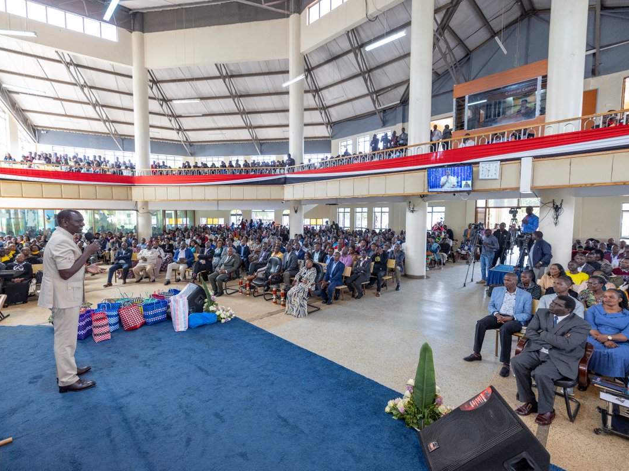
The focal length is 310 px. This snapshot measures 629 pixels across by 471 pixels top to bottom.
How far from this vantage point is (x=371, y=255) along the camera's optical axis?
8.50 metres

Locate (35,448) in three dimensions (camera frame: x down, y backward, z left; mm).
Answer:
(1847, -2574, 2417)

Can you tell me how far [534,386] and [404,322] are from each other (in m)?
2.35

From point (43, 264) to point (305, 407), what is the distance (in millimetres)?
3060

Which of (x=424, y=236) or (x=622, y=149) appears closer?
(x=622, y=149)

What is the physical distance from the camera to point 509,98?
13.4m

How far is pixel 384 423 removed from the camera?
3026mm

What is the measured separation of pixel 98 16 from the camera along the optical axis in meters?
16.4

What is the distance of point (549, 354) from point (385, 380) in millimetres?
1732

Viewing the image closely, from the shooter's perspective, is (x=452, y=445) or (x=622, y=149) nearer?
(x=452, y=445)

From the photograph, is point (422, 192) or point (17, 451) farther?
point (422, 192)

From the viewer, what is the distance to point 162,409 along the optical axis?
3154 millimetres

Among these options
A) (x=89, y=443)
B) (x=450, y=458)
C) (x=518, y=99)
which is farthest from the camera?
(x=518, y=99)

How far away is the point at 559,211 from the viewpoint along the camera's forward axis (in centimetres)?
757

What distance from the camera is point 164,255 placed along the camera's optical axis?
10865 mm

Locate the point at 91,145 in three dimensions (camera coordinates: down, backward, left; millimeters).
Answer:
(-7122, -23587, 17603)

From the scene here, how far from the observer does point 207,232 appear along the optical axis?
56.4 feet

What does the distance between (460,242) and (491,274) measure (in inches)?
385

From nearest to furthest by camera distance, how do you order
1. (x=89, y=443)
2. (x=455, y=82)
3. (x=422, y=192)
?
(x=89, y=443)
(x=422, y=192)
(x=455, y=82)

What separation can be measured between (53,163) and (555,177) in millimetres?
18775

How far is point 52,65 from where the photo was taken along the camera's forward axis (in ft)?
59.1

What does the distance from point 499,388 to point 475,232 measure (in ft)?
33.9

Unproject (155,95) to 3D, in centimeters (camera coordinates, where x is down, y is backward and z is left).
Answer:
(-988, -2131, 1125)
